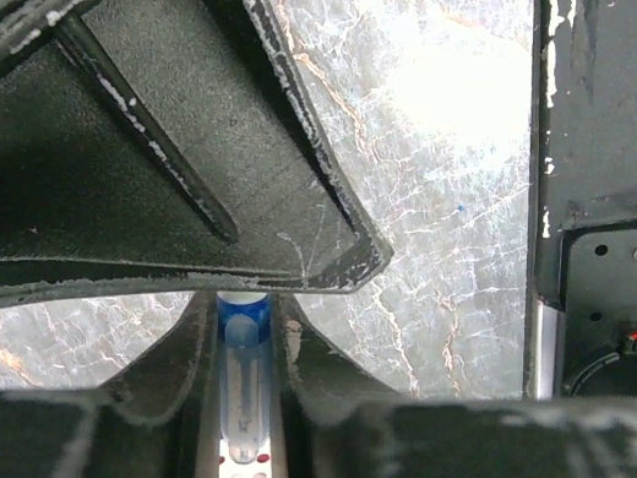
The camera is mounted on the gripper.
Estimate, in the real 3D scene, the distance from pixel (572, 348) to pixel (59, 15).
32.0 cm
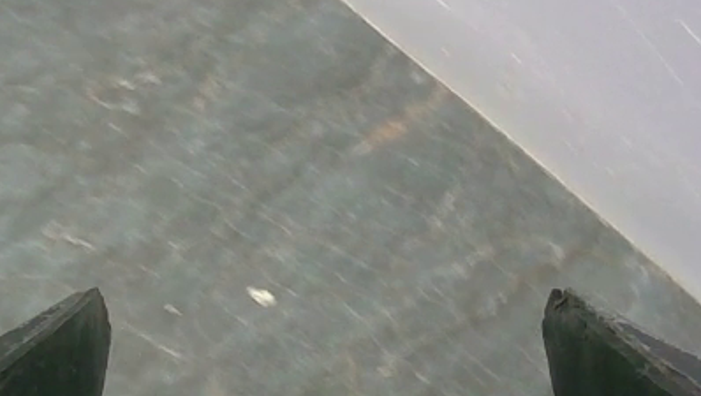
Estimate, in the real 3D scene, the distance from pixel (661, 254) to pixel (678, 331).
6.8 cm
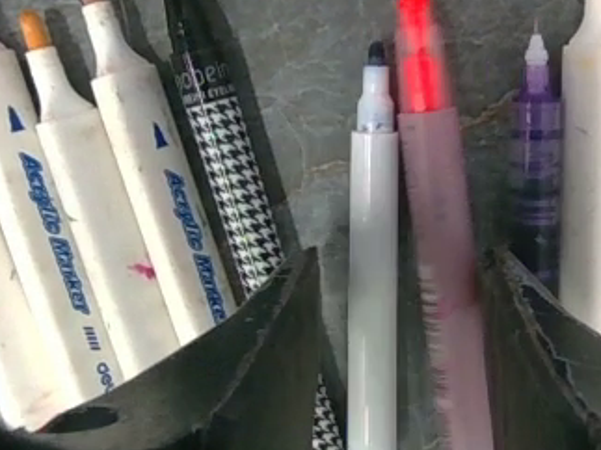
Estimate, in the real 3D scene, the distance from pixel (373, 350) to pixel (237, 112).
5.3 cm
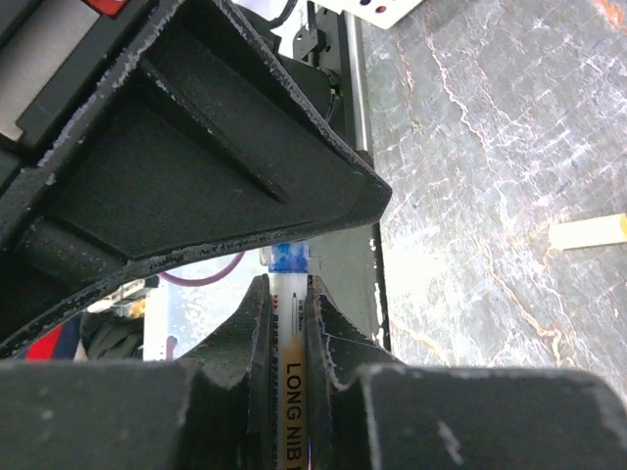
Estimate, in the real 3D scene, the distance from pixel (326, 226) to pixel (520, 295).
16.2 cm
